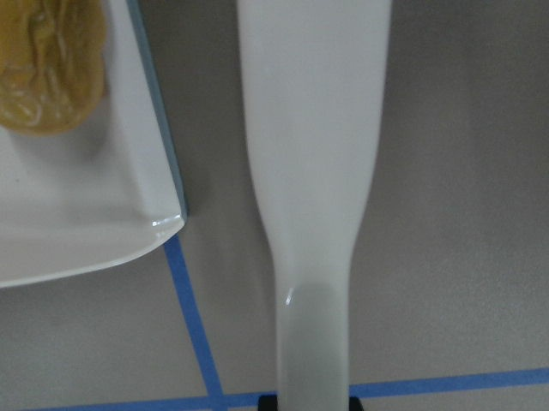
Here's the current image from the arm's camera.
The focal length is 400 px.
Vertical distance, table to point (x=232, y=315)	0.0 cm.
